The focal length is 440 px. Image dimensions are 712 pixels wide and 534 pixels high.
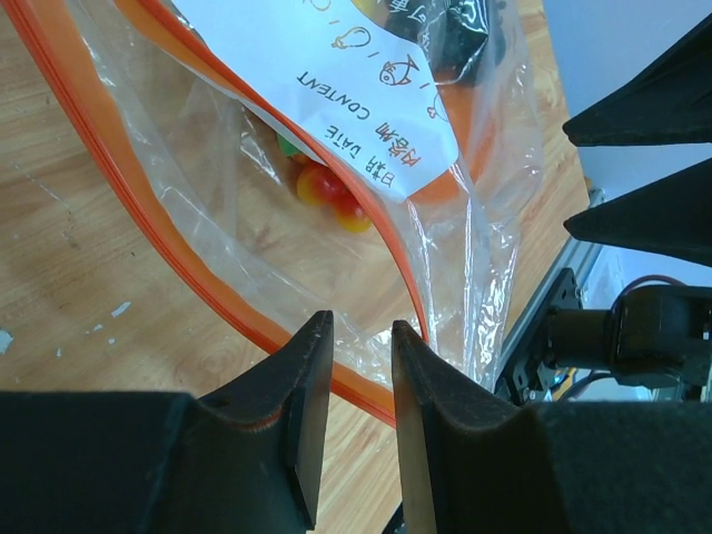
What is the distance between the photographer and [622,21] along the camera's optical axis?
0.546 m

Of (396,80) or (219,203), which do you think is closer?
(396,80)

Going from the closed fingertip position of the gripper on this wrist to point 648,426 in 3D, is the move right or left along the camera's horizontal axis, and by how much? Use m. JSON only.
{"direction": "right", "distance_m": 0.023}

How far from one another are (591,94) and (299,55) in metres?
0.618

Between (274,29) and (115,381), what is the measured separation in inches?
5.79

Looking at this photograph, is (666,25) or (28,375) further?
(666,25)

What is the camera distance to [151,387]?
186mm

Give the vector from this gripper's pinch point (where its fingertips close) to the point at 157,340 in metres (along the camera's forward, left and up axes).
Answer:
(0.039, 0.089, -0.012)

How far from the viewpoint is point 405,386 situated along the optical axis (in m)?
0.097

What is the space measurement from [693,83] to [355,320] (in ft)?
0.653

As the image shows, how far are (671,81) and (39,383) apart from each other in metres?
0.258

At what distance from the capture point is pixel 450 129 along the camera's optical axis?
14.1cm

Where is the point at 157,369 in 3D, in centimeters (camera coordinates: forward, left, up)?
(18.8, 8.9, -4.3)

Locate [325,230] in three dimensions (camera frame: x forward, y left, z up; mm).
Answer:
(260, 22, 24)

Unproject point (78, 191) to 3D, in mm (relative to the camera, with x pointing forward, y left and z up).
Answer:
(169, 112, 31)

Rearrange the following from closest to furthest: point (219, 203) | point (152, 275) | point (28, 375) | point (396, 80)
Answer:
point (396, 80)
point (28, 375)
point (152, 275)
point (219, 203)

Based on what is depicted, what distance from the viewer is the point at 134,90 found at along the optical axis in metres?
0.183

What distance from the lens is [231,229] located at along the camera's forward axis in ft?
0.711

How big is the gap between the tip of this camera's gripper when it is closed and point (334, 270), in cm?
11.8

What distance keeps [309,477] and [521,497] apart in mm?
68

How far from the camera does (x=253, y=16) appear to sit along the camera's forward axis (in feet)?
0.370

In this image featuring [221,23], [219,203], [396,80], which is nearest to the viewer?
[221,23]

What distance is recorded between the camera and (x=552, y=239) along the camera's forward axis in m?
0.515

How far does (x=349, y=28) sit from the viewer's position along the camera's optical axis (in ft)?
0.443

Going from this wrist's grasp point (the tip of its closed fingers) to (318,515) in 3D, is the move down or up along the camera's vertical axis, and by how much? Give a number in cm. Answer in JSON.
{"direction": "down", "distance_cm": 12.2}

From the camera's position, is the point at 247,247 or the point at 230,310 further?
the point at 247,247

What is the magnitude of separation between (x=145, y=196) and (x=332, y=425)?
0.185m
